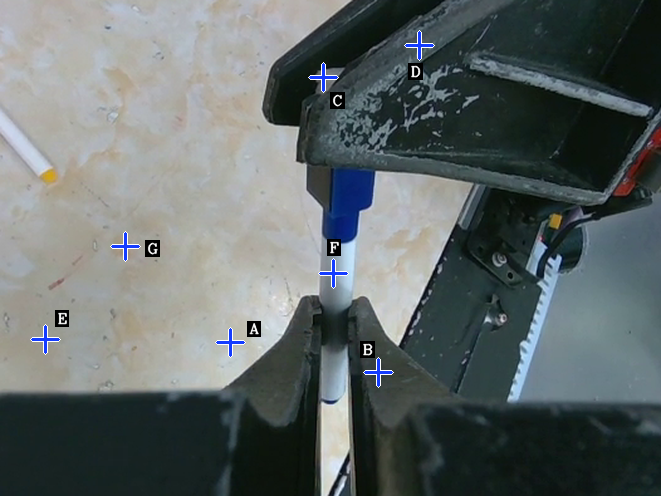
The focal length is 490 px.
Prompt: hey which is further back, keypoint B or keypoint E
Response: keypoint E

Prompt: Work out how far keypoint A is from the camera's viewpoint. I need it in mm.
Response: about 325 millimetres

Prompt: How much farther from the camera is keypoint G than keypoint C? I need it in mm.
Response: about 206 millimetres

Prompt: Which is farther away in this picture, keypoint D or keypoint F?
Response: keypoint F

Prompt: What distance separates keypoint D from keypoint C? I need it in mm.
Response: about 21 millimetres

